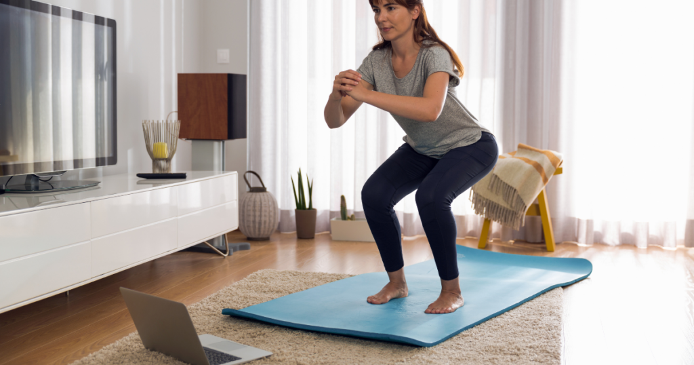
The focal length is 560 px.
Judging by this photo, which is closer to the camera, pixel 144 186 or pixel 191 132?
pixel 144 186

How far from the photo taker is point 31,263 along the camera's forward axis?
1.75 metres

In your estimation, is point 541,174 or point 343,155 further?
point 343,155

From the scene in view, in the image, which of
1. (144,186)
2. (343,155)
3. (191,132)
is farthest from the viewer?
(343,155)

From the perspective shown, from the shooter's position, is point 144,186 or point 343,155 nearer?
point 144,186

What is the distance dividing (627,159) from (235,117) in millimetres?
2456

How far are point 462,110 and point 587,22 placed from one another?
2.02 meters

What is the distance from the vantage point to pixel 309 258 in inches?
122

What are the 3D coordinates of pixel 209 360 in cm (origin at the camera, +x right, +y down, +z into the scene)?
(-38, 49, 153)

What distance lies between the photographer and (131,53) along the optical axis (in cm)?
320

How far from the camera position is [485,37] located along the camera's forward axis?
3652 millimetres

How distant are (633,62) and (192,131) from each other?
2.74 meters

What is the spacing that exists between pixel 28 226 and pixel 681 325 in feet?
7.26

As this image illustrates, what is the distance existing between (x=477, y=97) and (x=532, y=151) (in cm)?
56

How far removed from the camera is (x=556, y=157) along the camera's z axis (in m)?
3.32

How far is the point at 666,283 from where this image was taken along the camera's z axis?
2.57 meters

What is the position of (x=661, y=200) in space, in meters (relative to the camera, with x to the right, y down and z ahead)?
(1.97, 0.11, 3.50)

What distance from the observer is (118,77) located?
10.0ft

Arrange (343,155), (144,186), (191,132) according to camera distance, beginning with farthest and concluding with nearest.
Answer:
1. (343,155)
2. (191,132)
3. (144,186)

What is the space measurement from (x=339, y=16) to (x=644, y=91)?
2.03 m

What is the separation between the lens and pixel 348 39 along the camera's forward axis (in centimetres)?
387

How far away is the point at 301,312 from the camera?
1.96m

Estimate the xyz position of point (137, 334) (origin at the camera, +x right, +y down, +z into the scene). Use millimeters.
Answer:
(-677, 492, 1808)
